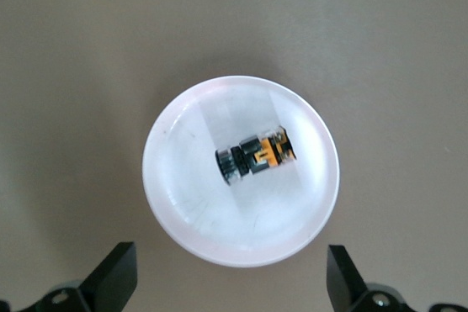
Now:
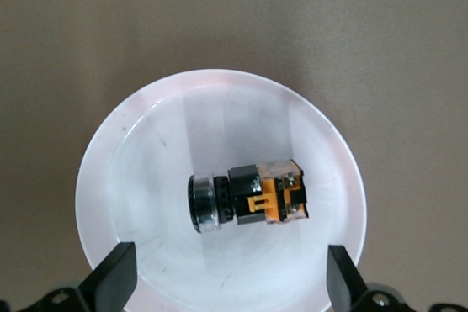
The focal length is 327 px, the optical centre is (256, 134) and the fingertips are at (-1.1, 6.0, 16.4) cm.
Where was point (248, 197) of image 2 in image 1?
[254, 153]
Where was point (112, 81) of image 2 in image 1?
[149, 102]
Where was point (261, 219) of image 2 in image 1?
[266, 166]
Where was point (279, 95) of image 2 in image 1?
[262, 85]
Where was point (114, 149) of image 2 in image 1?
[162, 147]
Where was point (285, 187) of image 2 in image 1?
[276, 142]
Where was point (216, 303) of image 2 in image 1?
[253, 237]
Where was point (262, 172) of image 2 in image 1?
[260, 137]
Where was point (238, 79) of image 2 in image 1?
[232, 81]
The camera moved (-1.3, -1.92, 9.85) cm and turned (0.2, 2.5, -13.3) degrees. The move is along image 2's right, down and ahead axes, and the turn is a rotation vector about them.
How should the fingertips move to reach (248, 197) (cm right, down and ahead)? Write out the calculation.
In image 1: (254, 153)
Lens distortion: small
Corrected for the turn = (254, 153) rotated by (-0.2, -2.5, 13.3) degrees = (235, 152)
Parallax in y = 152 - 197 = -45 px
Pixels from centre = 152 - 134 = 18 px
Depth = (focal length * move down - pixels from centre * move ahead) / parallax = (327 * (-1.92) - 18 * 9.85) / (-45) = (-627.84 - 177.3) / (-45) = -805.14 / (-45) = 17.9 cm
Right of the camera = (x - centre x) * depth / focal length = (248 - 256) * 17.9 / 327 = -0.4 cm
Down from the camera = (y - centre y) * depth / focal length = (197 - 134) * 17.9 / 327 = 3.4 cm
From the fingertips = (right, down, depth) - fingertips = (-0.4, 3.4, 17.9) - (-1.1, 6.0, 16.4) = (0.7, -2.6, 1.5) cm
Between the fingers? no
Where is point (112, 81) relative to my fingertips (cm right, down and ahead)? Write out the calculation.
In image 1: (149, 102)
Lens distortion: small
Corrected for the turn = (149, 102) rotated by (-0.2, -2.5, 13.3) degrees = (143, 77)
Parallax in x = 143 - 112 = 31 px
Pixels from centre = 143 - 256 = -113 px
Depth = (focal length * move right - pixels from centre * move ahead) / parallax = (327 * (-1.3) - (-113) * 9.85) / 31 = (-425.1 - (-1113.05)) / 31 = 687.95 / 31 = 22.2 cm
Right of the camera = (x - centre x) * depth / focal length = (112 - 256) * 22.2 / 327 = -9.8 cm
Down from the camera = (y - centre y) * depth / focal length = (81 - 134) * 22.2 / 327 = -3.6 cm
From the fingertips = (right, down, depth) - fingertips = (-9.8, -3.6, 22.2) - (-1.1, 6.0, 16.4) = (-8.7, -9.6, 5.8) cm
Between the fingers? no
